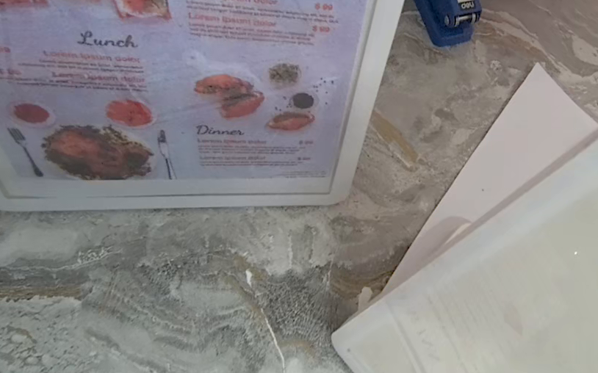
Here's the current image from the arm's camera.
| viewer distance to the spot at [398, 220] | 29 cm |
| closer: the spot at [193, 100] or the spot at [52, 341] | The spot at [193, 100] |
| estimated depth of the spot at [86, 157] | 25 cm |
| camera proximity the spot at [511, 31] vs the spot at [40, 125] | The spot at [40, 125] |
